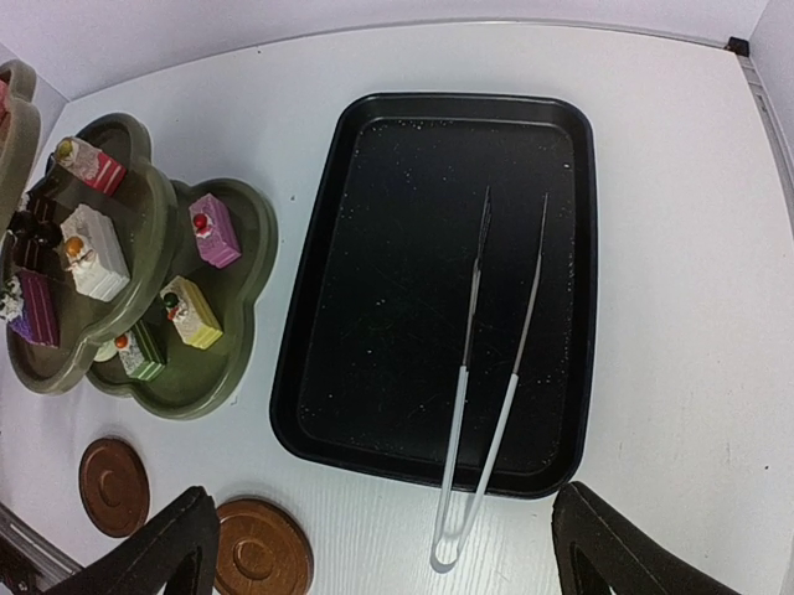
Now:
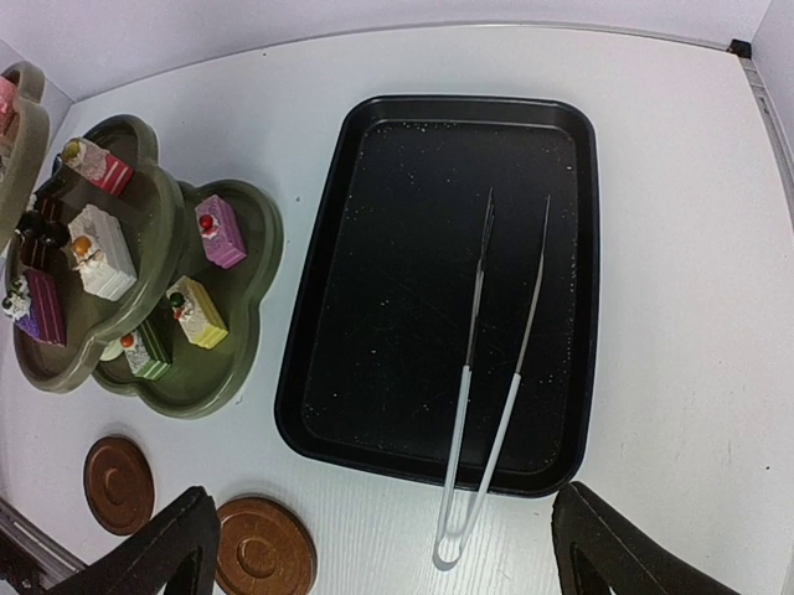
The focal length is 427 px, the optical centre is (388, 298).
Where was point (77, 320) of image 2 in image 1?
[70, 321]
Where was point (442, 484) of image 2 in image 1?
[439, 485]
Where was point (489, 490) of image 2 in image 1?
[487, 491]
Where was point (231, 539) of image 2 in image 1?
[227, 541]
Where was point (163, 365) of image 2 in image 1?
[157, 365]
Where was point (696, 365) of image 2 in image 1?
[695, 364]
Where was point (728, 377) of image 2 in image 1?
[727, 376]
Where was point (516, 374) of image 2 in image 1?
[514, 375]
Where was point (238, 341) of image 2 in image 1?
[233, 341]
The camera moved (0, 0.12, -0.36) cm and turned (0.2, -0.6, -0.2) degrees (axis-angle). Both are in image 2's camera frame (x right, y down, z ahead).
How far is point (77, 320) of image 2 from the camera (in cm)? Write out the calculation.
Same point in image 1: (70, 321)
Lens distortion: too large to triangulate
Depth by eye: about 27.3 cm
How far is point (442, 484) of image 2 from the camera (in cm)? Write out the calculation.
Same point in image 1: (439, 485)
Lens distortion: too large to triangulate
Depth by eye: about 28.8 cm
